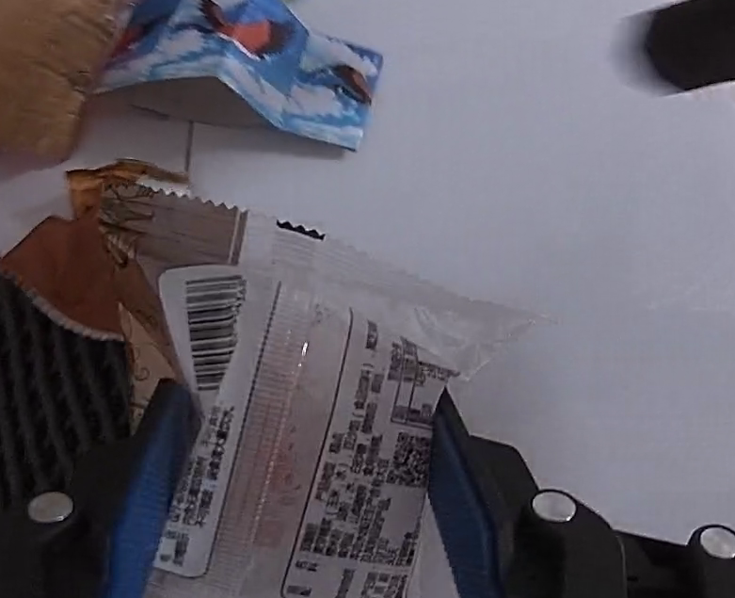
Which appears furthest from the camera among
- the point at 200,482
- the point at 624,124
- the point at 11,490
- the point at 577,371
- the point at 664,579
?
the point at 624,124

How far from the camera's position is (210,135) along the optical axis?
0.662 ft

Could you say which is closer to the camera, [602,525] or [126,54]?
[602,525]

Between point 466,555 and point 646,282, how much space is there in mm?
140

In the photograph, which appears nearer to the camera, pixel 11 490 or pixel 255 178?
pixel 11 490

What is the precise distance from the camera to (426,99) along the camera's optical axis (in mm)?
211

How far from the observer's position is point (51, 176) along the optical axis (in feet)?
0.637

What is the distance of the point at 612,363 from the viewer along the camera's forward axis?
180mm

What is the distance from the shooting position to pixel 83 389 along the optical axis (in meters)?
0.148

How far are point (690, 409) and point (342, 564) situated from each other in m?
0.137

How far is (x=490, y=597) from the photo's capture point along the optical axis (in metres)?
0.073

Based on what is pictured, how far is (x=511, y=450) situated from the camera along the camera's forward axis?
100 mm

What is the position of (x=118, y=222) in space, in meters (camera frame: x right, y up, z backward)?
(-0.058, 0.018, -0.126)

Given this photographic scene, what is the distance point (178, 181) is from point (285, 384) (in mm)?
111

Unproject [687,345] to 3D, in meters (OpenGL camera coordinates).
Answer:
(0.114, -0.018, -0.183)

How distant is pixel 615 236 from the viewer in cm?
19.5

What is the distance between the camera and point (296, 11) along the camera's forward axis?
223 millimetres

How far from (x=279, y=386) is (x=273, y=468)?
1.6 cm

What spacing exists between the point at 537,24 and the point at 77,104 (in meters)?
0.194

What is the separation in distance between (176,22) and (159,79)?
29 mm

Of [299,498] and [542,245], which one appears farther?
[542,245]

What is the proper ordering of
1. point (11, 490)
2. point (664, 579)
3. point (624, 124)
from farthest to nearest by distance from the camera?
point (624, 124) > point (11, 490) > point (664, 579)

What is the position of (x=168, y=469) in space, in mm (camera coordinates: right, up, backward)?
(-35, -31, -97)
